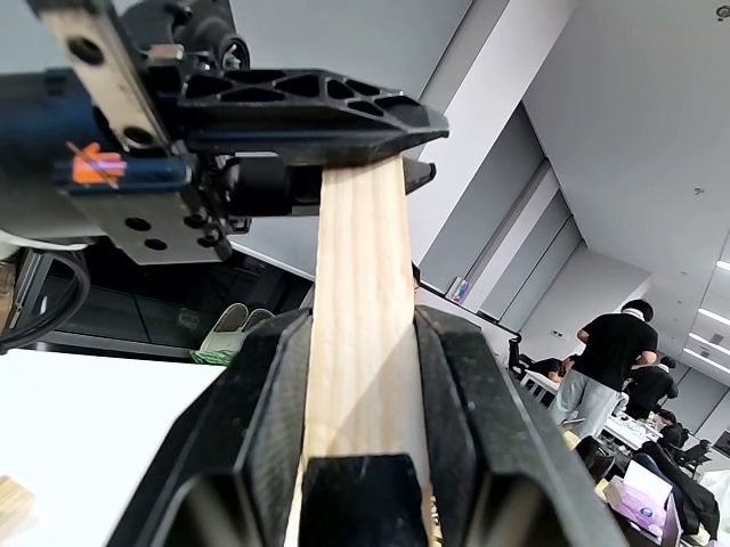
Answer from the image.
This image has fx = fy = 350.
What's the distance to the spot at (136, 56) from the camera position? Use centimetres. Roughly is fine. Number only.
9
Need depth of the spot at (83, 226) from the camera. Use centimetres. Roughly is fine. Number only.
12
Say which is more distant from the camera: the spot at (427, 450) or the spot at (357, 116).
spot at (357, 116)
Measure the spot at (83, 226) to the spot at (357, 116), straight line. Use centimetres. Roughly is fine. Number only.
11
Estimate how far the spot at (311, 317) lies from the spot at (357, 468) in the physical scene. Use centimetres. Roughly is fine. Number only.
4
Check if the spot at (461, 372) is closer to camera than the spot at (311, 317). Reply YES or NO.
YES
